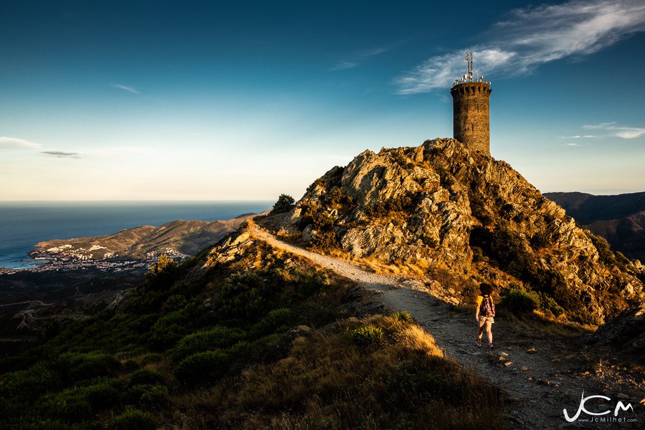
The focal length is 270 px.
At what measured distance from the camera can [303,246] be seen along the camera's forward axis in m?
25.9

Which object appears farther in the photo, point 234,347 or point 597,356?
point 234,347

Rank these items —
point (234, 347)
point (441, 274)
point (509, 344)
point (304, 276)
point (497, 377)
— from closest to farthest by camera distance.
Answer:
point (497, 377) → point (509, 344) → point (234, 347) → point (304, 276) → point (441, 274)

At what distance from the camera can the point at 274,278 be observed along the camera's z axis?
58.2 ft

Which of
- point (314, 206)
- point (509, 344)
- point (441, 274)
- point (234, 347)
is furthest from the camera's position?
point (314, 206)

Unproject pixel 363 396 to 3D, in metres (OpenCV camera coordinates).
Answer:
(0.89, 3.94, 5.77)

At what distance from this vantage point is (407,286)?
17391 mm

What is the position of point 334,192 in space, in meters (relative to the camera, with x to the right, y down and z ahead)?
(1.35, -2.61, 31.17)

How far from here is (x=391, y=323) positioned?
9.27 m

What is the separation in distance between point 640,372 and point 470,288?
1344 cm

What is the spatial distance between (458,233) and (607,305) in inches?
608

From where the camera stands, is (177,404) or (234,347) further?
(234,347)

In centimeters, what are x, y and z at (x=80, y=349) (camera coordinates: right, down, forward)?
(-1160, 647, 1278)

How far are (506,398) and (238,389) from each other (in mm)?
6493

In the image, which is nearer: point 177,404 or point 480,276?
point 177,404

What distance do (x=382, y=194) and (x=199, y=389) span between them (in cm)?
2421

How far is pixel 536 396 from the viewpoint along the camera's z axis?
5.26 meters

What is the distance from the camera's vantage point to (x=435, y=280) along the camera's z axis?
19.1 metres

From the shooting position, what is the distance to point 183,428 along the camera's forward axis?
19.0 feet

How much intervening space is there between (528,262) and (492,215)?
22.2ft

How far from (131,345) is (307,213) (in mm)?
19179

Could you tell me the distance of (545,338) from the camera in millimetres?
8367

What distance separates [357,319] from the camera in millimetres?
11016
